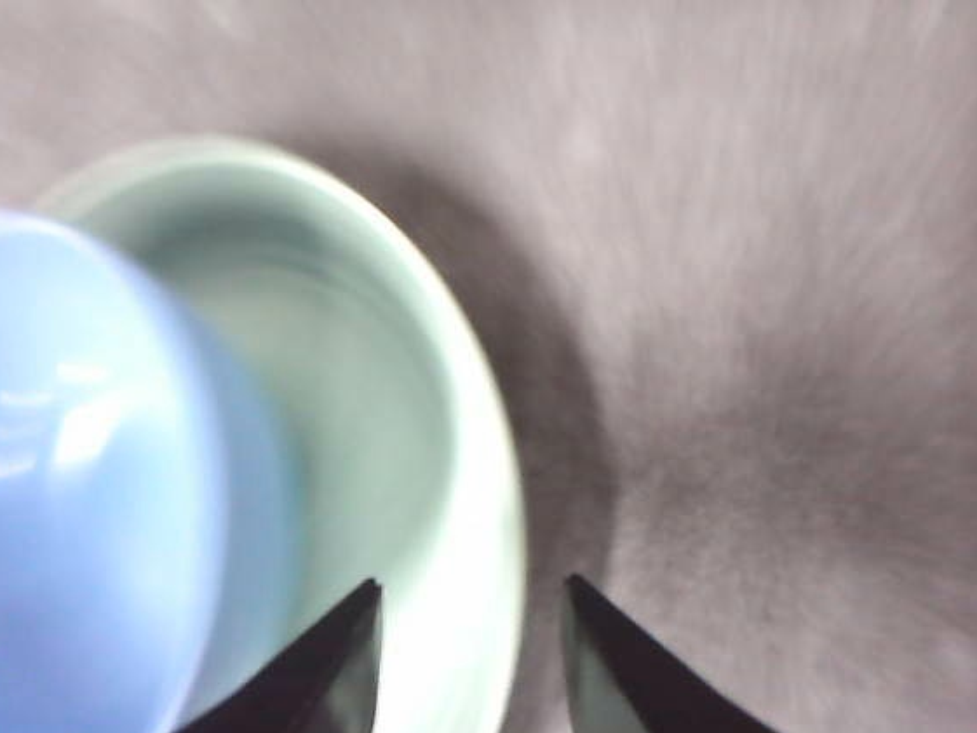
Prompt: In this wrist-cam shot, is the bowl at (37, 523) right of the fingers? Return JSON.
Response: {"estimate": false}

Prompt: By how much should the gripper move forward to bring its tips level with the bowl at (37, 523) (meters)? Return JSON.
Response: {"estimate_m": 0.087}

